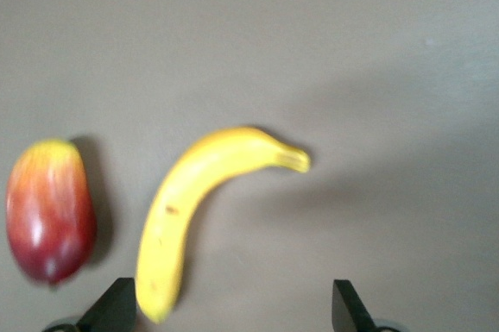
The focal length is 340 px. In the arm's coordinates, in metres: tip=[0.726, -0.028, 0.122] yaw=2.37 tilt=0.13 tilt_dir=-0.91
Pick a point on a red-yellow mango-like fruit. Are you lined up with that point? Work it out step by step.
Red-yellow mango-like fruit: at (48, 210)
Going straight down, the gripper lands at: (261, 233)
Error right in the picture ≈ -0.157 m
Error up in the picture ≈ 0.028 m
Picture right, in the arm's axes = (cos(yaw), sin(yaw)) = (cos(2.37), sin(2.37)) = (-0.717, 0.697)
Picture up, in the arm's axes = (-sin(yaw), cos(yaw)) = (-0.697, -0.717)
Move = error right × picture right + error up × picture up = -0.157 × (-0.717, 0.697) + 0.028 × (-0.697, -0.717) = (0.093, -0.130) m
Goal = tip + move = (0.726, -0.028) + (0.093, -0.130) = (0.819, -0.158) m
Length of the move = √(0.093² + (-0.130)²) = 0.160 m
Lined up (within 0.02 m)? 0.160 ≥ 0.02, so no
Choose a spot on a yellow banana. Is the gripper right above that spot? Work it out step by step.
Yellow banana: at (181, 191)
Going straight down, the gripper lands at: (261, 233)
Error right in the picture ≈ -0.055 m
Error up in the picture ≈ 0.041 m
Picture right, in the arm's axes = (cos(yaw), sin(yaw)) = (cos(2.37), sin(2.37)) = (-0.717, 0.697)
Picture up, in the arm's axes = (-sin(yaw), cos(yaw)) = (-0.697, -0.717)
Move = error right × picture right + error up × picture up = -0.055 × (-0.717, 0.697) + 0.041 × (-0.697, -0.717) = (0.011, -0.068) m
Goal = tip + move = (0.726, -0.028) + (0.011, -0.068) = (0.737, -0.096) m
Length of the move = √(0.011² + (-0.068)²) = 0.069 m
Lined up (within 0.02 m)? 0.069 ≥ 0.02, so no
